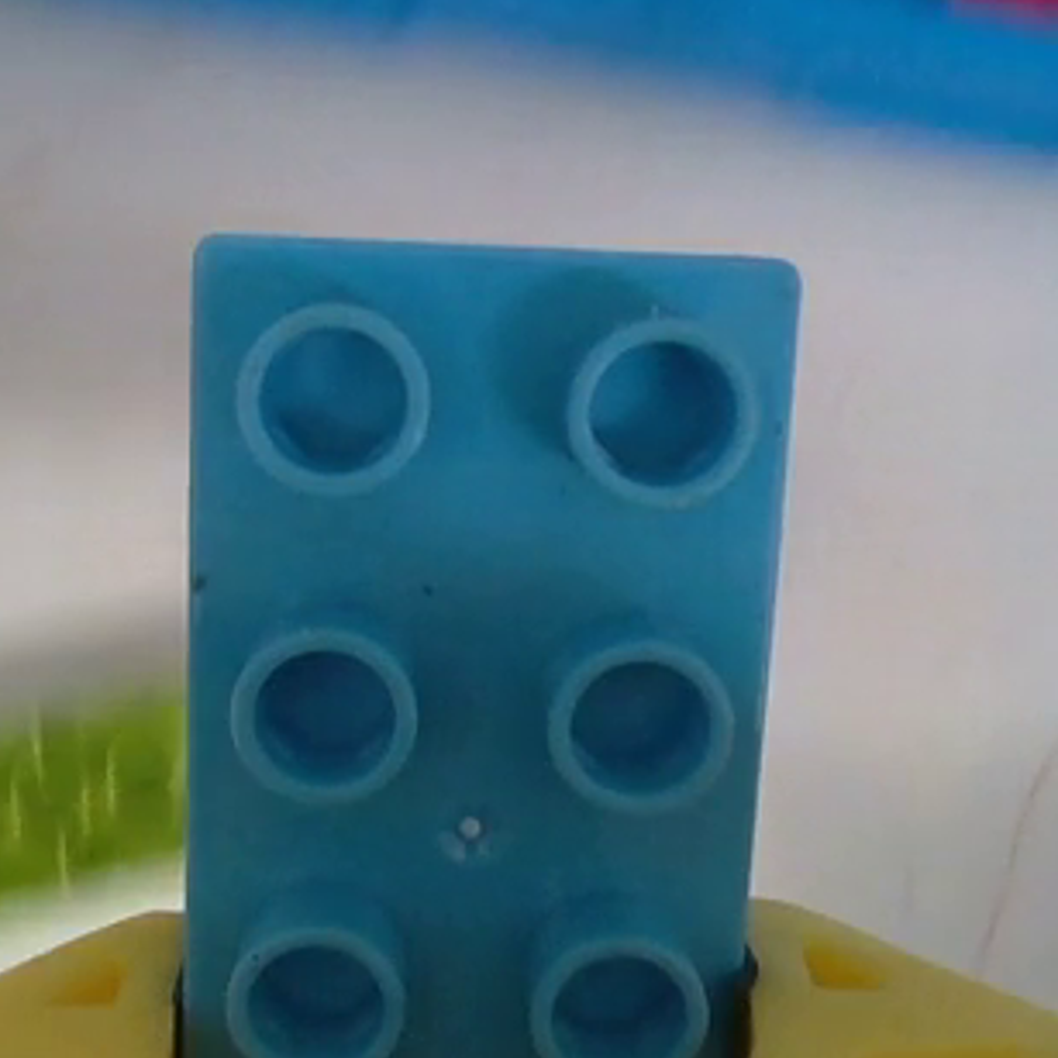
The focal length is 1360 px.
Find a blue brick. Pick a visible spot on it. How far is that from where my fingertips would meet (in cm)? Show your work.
Where the fingertips would meet: at (462, 988), depth ~ 9.4 cm
Blue brick: at (487, 470), depth ~ 7.2 cm
Forward = object depth - fingertip depth = 7.2 - 9.4 = -2.2 cm
Right of the fingertips ~ 0.1 cm
Down from the fingertips ~ -3.6 cm
Distance = sqrt(forward**2 + right**2 + down**2) = sqrt((-2.2)**2 + 0.1**2 + (-3.6)**2) = 4.2 cm
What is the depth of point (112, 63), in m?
0.275
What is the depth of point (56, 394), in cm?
26.0
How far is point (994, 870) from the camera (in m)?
0.297
